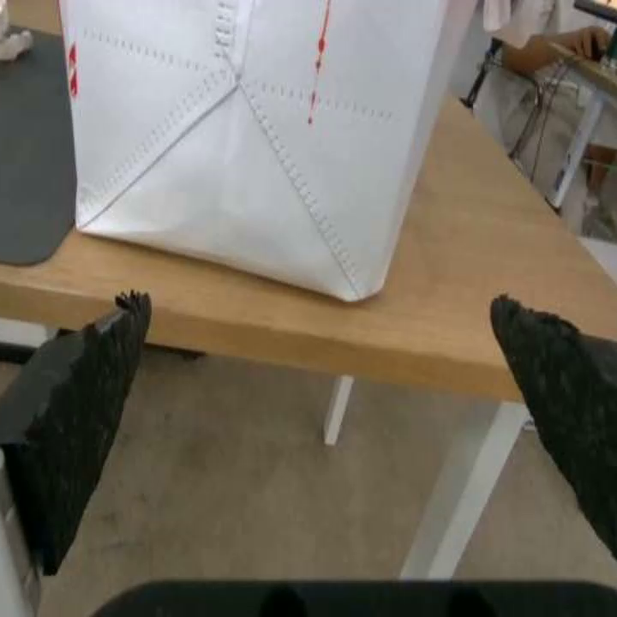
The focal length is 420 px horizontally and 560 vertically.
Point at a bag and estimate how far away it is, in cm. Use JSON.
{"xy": [252, 134], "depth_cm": 23.1}
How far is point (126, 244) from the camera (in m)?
0.278
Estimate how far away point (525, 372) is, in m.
0.110
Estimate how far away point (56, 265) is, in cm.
25.7
